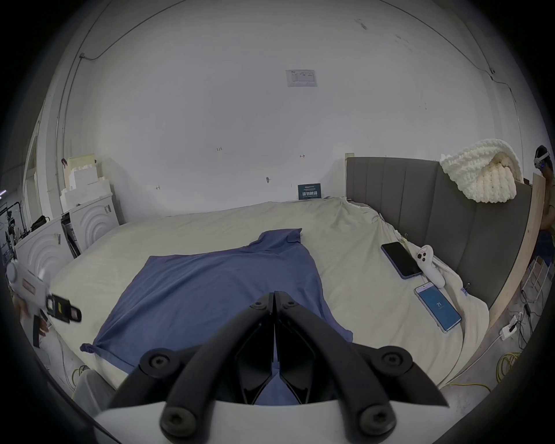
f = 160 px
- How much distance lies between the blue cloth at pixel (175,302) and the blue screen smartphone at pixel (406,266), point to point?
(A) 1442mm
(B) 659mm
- B
